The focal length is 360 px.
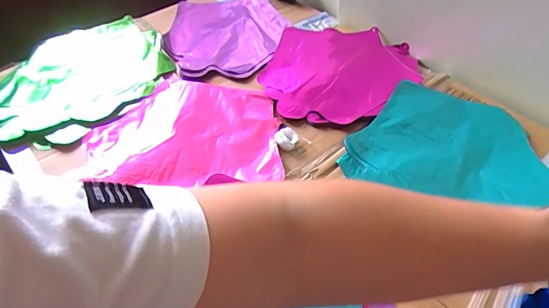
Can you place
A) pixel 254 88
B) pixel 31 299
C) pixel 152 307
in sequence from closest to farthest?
pixel 31 299 < pixel 152 307 < pixel 254 88

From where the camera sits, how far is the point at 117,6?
614 mm

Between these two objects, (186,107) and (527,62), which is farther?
(527,62)

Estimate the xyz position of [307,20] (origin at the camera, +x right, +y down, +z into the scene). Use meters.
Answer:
(0.065, -0.266, 0.709)

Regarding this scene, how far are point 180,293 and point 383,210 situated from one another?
0.129m

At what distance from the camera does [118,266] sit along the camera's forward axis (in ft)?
0.521

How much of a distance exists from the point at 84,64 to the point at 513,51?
0.680m

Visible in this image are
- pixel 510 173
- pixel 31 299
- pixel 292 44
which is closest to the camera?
pixel 31 299

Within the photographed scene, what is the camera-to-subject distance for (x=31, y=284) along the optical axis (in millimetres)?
141

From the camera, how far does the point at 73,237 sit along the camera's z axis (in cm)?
15.4

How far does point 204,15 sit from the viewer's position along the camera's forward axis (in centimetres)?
69.0

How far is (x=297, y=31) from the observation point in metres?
0.659

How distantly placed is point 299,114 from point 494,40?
359mm

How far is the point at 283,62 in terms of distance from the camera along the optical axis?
58.5 centimetres

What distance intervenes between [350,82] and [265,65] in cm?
14.0

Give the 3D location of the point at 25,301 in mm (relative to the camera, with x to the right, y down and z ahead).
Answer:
(-99, 58, 141)

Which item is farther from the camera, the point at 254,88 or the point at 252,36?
the point at 252,36

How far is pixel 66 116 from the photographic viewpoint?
0.488 metres

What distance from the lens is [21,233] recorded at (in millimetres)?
142

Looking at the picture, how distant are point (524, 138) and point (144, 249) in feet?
1.677

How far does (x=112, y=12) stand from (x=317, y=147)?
0.469 meters

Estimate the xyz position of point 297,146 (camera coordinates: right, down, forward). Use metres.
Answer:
(0.030, -0.009, 0.461)

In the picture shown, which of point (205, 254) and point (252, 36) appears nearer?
point (205, 254)
